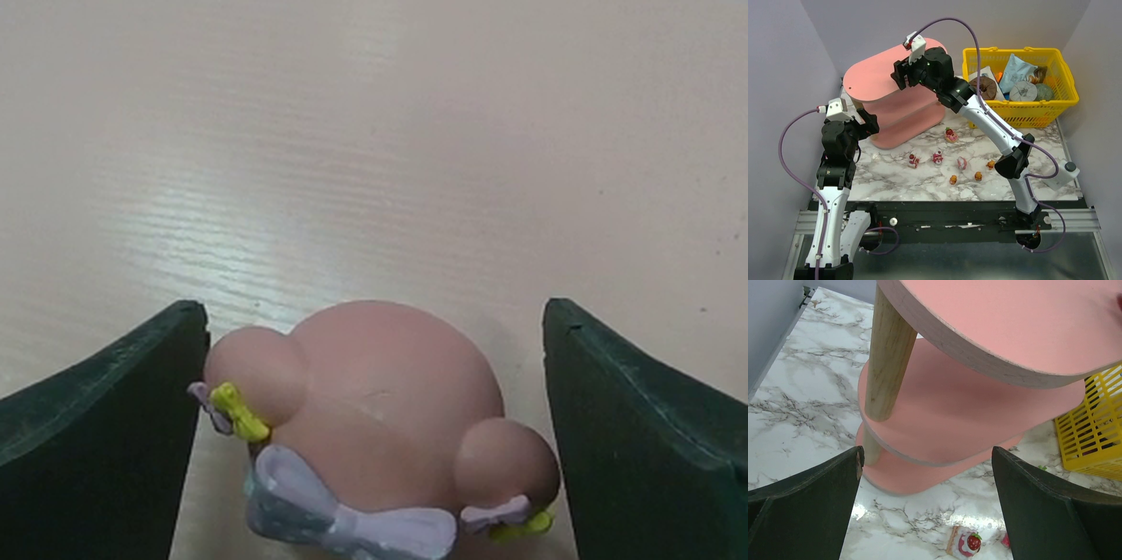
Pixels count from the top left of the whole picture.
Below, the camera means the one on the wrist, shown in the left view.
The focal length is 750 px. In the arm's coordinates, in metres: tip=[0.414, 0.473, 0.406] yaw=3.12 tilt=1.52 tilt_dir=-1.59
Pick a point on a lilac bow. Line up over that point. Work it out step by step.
Lilac bow: at (394, 534)
Going straight down, the gripper lands at: (373, 316)
Gap right in the picture ≈ 0.005 m
Gap up in the picture ≈ -0.046 m
Picture right, in the arm's axes = (cos(yaw), sin(yaw)) = (cos(3.12), sin(3.12)) = (-1.000, 0.022)
Picture up, in the arm's axes = (-sin(yaw), cos(yaw)) = (-0.022, -1.000)
Move = gap right × picture right + gap up × picture up = 0.005 × (-1.000, 0.022) + (-0.046) × (-0.022, -1.000) = (-0.004, 0.046) m
New position = tip + move = (0.414, 0.473) + (-0.004, 0.046) = (0.410, 0.519) m
Length of the move = √((-0.004)² + 0.046²) = 0.046 m
Lined up before moving (within 0.02 m)? 0.046 ≥ 0.02, so no
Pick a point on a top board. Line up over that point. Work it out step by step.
Top board: at (457, 138)
Going straight down, the gripper lands at: (373, 316)
Gap right in the picture ≈ 0.021 m
Gap up in the picture ≈ 0.062 m
Picture right, in the arm's axes = (cos(yaw), sin(yaw)) = (cos(3.12), sin(3.12)) = (-1.000, 0.022)
Picture up, in the arm's axes = (-sin(yaw), cos(yaw)) = (-0.022, -1.000)
Move = gap right × picture right + gap up × picture up = 0.021 × (-1.000, 0.022) + 0.062 × (-0.022, -1.000) = (-0.022, -0.062) m
New position = tip + move = (0.414, 0.473) + (-0.022, -0.062) = (0.392, 0.411) m
Length of the move = √((-0.022)² + (-0.062)²) = 0.066 m
Lined up before moving (within 0.02 m)? 0.066 ≥ 0.02, so no
